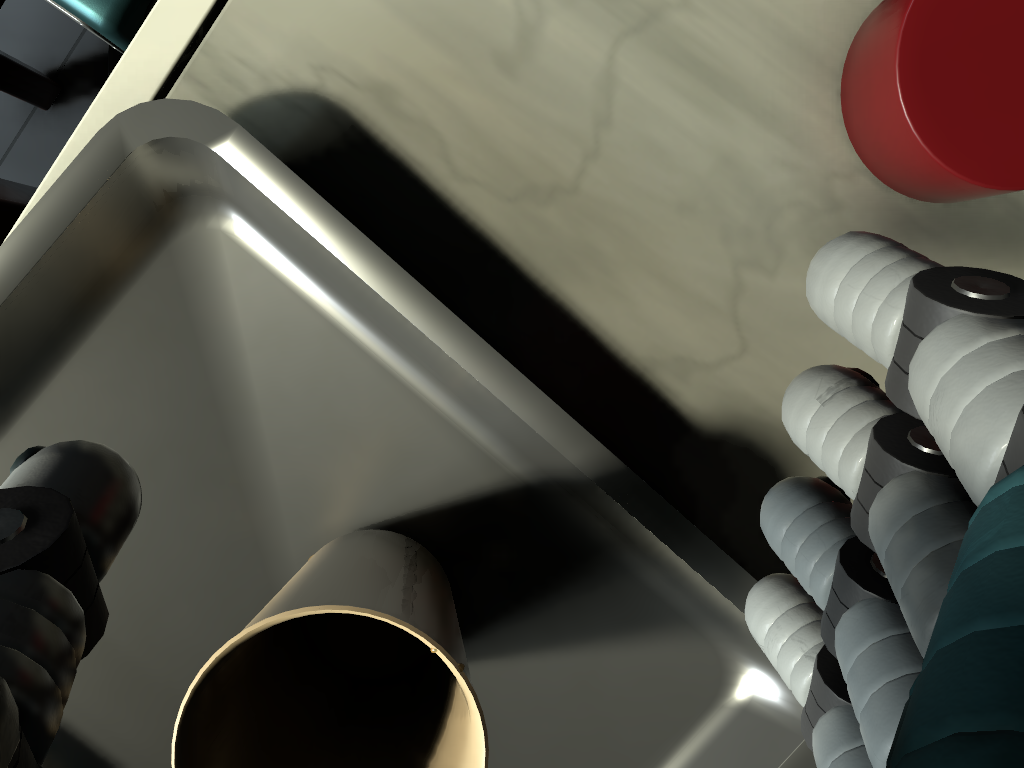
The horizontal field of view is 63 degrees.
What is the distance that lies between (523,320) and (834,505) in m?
0.196

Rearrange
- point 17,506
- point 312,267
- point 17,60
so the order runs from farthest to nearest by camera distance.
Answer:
point 17,60
point 312,267
point 17,506

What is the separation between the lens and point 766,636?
0.508 feet

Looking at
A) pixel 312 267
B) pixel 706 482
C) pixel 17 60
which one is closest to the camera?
pixel 312 267

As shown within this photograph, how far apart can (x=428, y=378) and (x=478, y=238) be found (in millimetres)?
57

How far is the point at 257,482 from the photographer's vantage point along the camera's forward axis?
32.4cm

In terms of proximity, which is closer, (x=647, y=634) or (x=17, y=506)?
(x=17, y=506)

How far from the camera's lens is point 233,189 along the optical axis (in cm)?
29.8

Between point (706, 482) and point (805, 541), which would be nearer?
point (805, 541)

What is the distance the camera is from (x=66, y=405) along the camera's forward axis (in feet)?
1.039

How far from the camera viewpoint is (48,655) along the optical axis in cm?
10.3

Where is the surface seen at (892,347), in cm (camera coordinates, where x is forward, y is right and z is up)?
(11.2, 5.1, 0.5)

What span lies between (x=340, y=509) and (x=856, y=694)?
241 millimetres

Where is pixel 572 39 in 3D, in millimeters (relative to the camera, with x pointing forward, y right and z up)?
(316, 23, 130)

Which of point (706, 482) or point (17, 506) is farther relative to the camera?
point (706, 482)

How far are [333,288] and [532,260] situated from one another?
0.077 metres

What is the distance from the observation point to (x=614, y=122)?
32.0 centimetres

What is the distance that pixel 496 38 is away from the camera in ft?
1.030

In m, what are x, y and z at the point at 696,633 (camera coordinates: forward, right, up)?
(0.342, 0.076, -0.102)

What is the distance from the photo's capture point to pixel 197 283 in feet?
1.033

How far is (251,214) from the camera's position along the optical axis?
306 mm

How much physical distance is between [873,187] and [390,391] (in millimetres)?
206

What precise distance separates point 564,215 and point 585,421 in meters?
0.081
